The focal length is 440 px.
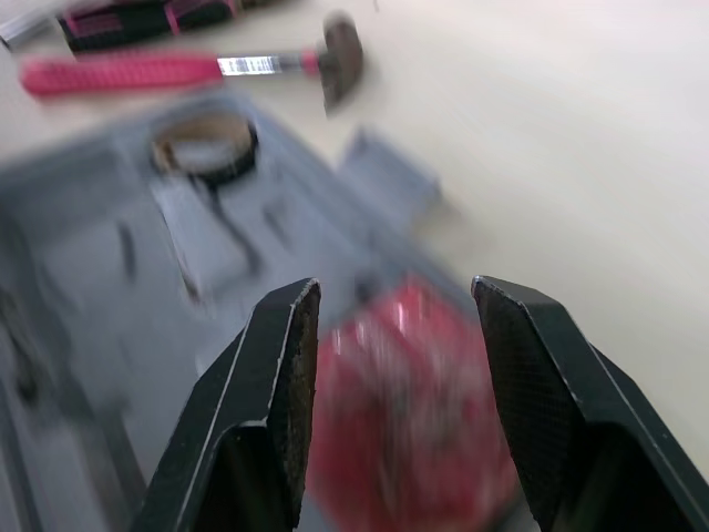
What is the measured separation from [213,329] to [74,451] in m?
0.05

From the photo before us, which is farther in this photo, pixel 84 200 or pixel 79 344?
pixel 84 200

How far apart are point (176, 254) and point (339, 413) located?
94 mm

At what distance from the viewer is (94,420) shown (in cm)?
12.0

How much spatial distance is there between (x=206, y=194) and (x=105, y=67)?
0.12m

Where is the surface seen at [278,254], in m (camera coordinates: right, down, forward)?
(-0.029, -0.005, 0.160)

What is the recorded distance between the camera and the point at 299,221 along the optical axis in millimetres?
170

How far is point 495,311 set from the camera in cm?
8.8

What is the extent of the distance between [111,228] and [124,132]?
0.154 feet

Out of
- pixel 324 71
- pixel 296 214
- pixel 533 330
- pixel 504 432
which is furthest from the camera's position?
pixel 324 71

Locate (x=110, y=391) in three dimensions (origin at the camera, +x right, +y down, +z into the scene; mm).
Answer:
(-73, 37, 128)

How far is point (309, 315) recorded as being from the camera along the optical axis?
0.09 metres

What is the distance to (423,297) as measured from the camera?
12.1 centimetres

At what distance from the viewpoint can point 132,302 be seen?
149 mm

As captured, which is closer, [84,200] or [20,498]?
[20,498]

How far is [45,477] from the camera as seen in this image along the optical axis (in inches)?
4.08

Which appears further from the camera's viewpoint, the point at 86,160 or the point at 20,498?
the point at 86,160

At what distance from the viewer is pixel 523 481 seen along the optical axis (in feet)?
0.24

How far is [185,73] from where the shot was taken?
23.2cm

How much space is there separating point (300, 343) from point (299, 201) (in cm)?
10.6

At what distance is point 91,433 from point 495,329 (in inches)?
4.29

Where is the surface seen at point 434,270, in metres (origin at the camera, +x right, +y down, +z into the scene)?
(0.026, 0.001, 0.146)

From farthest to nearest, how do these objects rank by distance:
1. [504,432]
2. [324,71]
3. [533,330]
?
[324,71], [504,432], [533,330]
